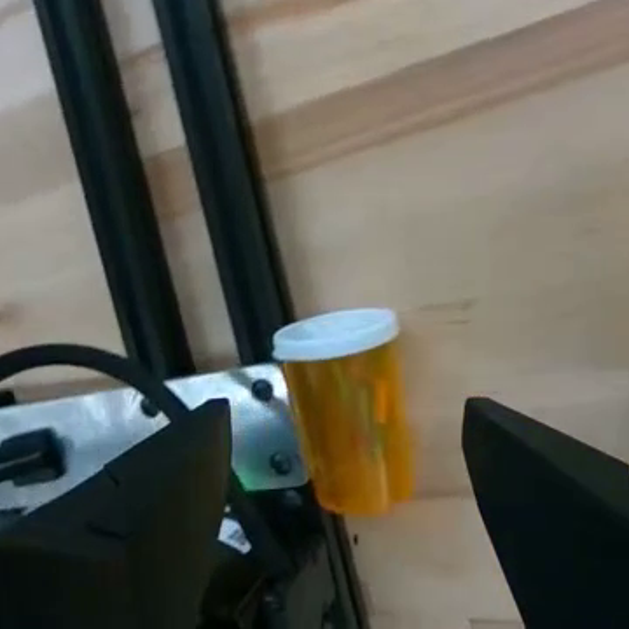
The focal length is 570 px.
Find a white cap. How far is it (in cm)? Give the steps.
Location: (334, 334)
Opposite edges: (274, 347), (398, 322)
Size in the image = sqrt((398 - 274)**2 + (347 - 322)**2) = 126 px
Actual size ~ 4.4 cm
Depth = focal length * actual size / size in the image = 570 * 4.4 / 126 = 19.9 cm
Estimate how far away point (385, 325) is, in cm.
19.5
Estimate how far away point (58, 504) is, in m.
0.065
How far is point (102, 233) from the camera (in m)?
0.243
